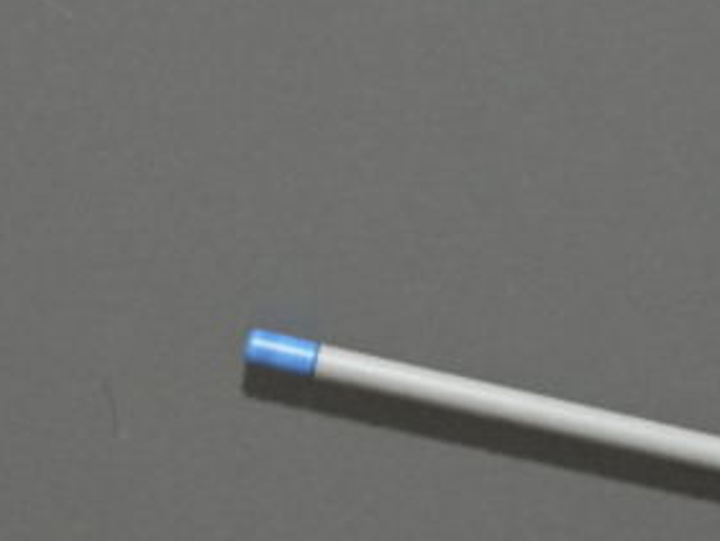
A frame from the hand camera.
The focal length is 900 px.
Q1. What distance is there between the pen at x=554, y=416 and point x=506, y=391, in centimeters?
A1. 1.2 centimeters

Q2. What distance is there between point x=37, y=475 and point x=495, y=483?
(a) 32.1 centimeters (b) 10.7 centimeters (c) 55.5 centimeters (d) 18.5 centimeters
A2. (b)

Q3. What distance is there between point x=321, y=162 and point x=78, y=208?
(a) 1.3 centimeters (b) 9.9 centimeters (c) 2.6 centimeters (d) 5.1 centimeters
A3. (d)

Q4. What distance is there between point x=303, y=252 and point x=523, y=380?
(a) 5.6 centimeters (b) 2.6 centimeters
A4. (a)

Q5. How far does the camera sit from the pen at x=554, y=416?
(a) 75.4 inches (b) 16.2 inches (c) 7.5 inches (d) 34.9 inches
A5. (c)

